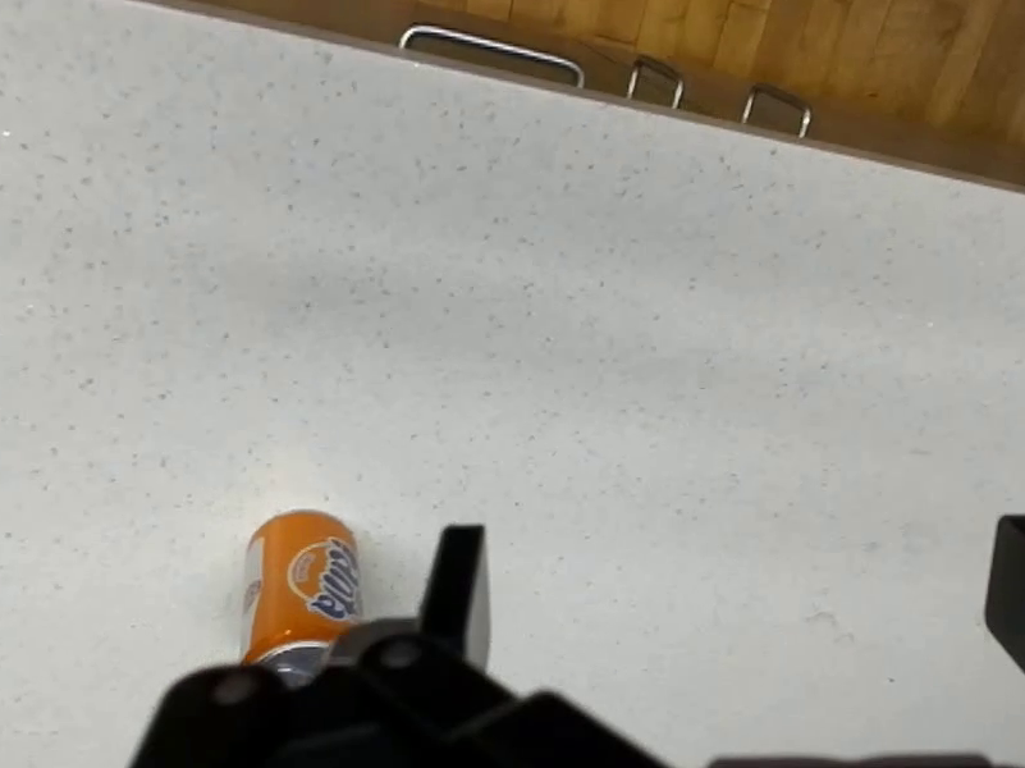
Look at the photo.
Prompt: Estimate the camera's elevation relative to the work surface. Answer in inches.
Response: 17 in.

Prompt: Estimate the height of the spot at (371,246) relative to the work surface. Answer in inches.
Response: 0 in.

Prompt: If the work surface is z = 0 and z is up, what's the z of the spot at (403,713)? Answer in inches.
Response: 14 in.

